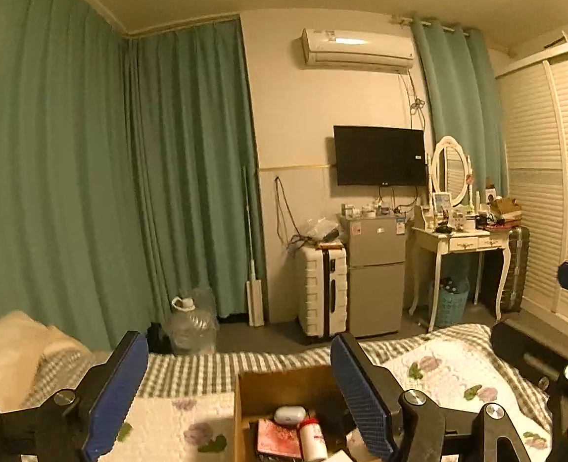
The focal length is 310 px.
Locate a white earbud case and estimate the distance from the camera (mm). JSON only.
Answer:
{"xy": [290, 414], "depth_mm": 414}

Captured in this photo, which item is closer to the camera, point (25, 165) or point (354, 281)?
point (25, 165)

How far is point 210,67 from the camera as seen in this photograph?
6.857 ft

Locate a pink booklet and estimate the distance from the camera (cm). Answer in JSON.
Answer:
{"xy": [278, 438], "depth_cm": 38.2}

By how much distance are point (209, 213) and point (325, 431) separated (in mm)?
1946

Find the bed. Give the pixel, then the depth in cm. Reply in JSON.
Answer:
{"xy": [160, 452], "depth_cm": 34.7}

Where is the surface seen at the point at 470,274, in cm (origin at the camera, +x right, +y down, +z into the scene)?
(160.0, 32.3, 221.4)

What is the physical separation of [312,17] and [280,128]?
1.04 meters

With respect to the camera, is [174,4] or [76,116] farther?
[174,4]

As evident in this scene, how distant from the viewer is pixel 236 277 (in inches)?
90.38

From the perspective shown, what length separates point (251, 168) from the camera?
7.161 feet

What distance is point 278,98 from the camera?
83.52 inches

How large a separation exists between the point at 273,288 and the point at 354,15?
7.756 feet

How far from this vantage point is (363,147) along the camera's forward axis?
2107 mm

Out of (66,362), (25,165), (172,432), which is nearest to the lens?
(172,432)

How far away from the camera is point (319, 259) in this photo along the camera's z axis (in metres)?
1.82

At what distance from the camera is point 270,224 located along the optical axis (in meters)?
2.23

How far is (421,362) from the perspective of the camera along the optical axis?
529mm

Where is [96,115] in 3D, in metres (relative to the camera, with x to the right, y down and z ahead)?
(-1.109, -0.742, 1.515)

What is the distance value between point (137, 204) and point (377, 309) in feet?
6.17
